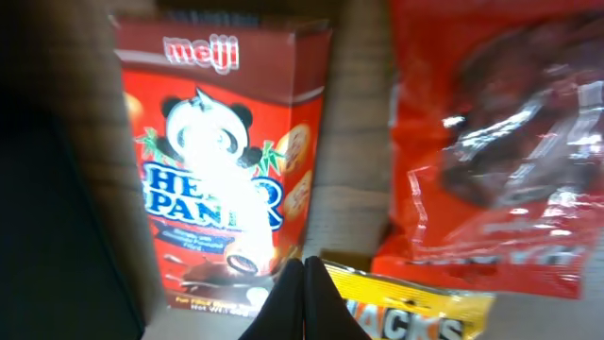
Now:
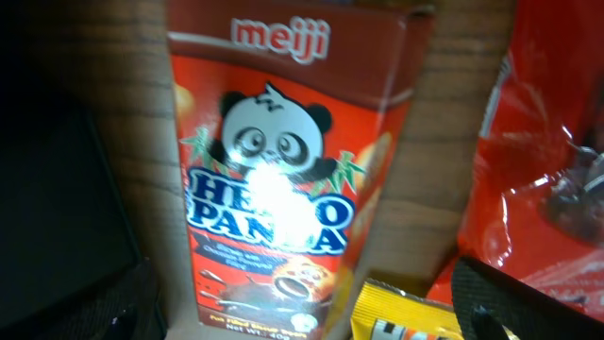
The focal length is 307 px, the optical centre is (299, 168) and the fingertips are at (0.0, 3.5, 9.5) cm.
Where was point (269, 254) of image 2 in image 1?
[219, 234]
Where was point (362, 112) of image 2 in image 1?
[276, 109]
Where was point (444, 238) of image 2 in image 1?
[379, 217]
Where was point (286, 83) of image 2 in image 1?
[212, 88]
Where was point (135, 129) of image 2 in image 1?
[101, 136]
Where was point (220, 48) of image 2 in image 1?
[158, 63]
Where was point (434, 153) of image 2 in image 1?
[358, 142]
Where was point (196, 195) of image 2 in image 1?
[152, 186]
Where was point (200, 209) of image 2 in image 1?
[156, 198]
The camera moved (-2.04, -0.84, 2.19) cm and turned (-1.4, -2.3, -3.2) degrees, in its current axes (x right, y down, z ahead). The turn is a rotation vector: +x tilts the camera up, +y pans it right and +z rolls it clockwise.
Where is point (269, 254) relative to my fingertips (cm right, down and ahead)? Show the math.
In image 1: (219, 234)
Lens distortion: small
Corrected for the turn = (219, 234) rotated by (1.4, 2.3, 3.2) degrees = (229, 221)
Parallax in x = 229 - 269 = -40 px
Pixels from centre = 229 - 299 = -70 px
Depth = (focal length * move right - pixels from centre * move ahead) / parallax = (307 * (-2.04) - (-70) * 2.19) / (-40) = (-626.28 - (-153.3)) / (-40) = -472.98 / (-40) = 11.8 cm
Right of the camera = (x - centre x) * depth / focal length = (269 - 299) * 11.8 / 307 = -1.2 cm
Down from the camera = (y - centre y) * depth / focal length = (254 - 168) * 11.8 / 307 = 3.3 cm
From the fingertips = (right, down, depth) - fingertips = (-1.2, 3.3, 11.8) - (0.0, 3.5, 9.5) = (-1.2, -0.2, 2.3) cm
If I closed now, would that point be between the fingertips? no
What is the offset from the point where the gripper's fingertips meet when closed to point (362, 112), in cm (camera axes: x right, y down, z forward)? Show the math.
In image 1: (276, 109)
Lens distortion: small
Corrected for the turn = (276, 109) rotated by (1.4, 2.3, 3.2) degrees = (292, 100)
Parallax in x = 292 - 362 = -70 px
Pixels from centre = 292 - 299 = -7 px
Depth = (focal length * move right - pixels from centre * move ahead) / parallax = (307 * (-2.04) - (-7) * 2.19) / (-70) = (-626.28 - (-15.33)) / (-70) = -610.95 / (-70) = 8.7 cm
Right of the camera = (x - centre x) * depth / focal length = (362 - 299) * 8.7 / 307 = 1.8 cm
Down from the camera = (y - centre y) * depth / focal length = (112 - 168) * 8.7 / 307 = -1.6 cm
From the fingertips = (right, down, depth) - fingertips = (1.8, -1.6, 8.7) - (0.0, 3.5, 9.5) = (1.8, -5.1, -0.8) cm
If I closed now, would that point be between the fingertips? no
